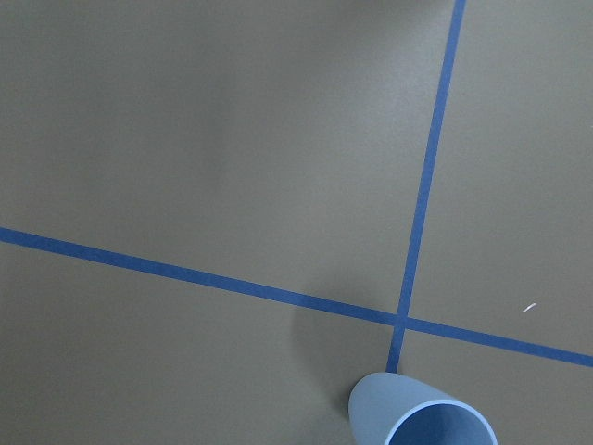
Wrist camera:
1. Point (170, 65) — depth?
34.2 centimetres or so.
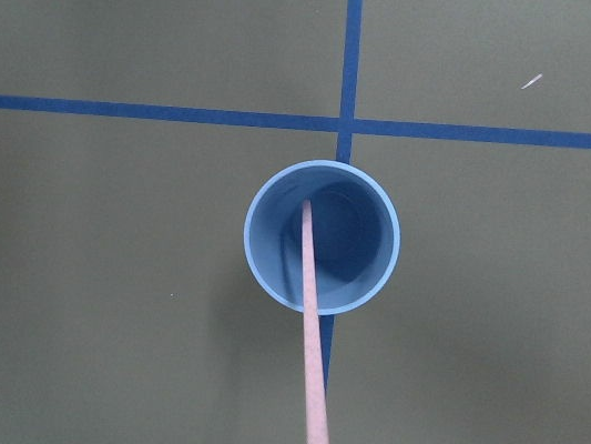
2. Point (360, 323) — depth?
36.8 centimetres or so.
